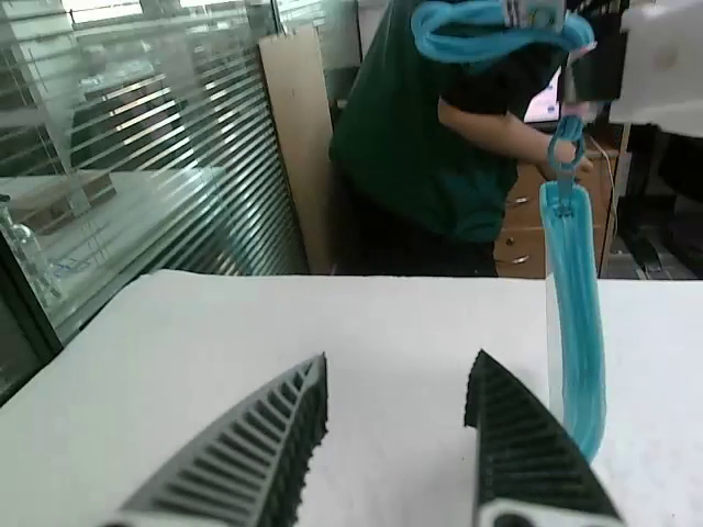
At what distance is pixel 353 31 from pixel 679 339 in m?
1.81

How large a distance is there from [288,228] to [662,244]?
1.62 m

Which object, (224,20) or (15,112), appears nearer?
(15,112)

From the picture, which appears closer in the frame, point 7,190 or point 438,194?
point 7,190

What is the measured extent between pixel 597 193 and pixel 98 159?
116.0cm

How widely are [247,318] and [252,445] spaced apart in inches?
21.86

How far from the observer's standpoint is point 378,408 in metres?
0.48

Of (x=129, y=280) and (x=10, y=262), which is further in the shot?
(x=129, y=280)

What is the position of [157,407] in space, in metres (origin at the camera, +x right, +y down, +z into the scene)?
(-0.203, 0.149, 0.520)

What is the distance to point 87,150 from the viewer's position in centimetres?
71.7

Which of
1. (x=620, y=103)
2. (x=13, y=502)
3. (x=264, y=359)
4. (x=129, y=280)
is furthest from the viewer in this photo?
(x=129, y=280)

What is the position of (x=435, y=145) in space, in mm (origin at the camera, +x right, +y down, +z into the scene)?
(141, -203, 842)

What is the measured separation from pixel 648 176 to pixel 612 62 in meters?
2.19

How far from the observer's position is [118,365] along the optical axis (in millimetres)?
591

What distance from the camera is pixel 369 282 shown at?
672 mm

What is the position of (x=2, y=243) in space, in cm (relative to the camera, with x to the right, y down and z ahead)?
(-39.6, -2.5, 56.3)

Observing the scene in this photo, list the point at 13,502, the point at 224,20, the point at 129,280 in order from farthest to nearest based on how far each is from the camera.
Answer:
the point at 224,20 > the point at 129,280 > the point at 13,502

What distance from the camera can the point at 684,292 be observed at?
57.4cm

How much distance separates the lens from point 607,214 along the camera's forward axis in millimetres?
1324

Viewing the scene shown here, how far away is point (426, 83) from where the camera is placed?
789mm

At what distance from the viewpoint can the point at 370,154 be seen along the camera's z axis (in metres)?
0.91

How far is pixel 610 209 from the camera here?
1.32 metres

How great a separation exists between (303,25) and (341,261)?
72.4cm
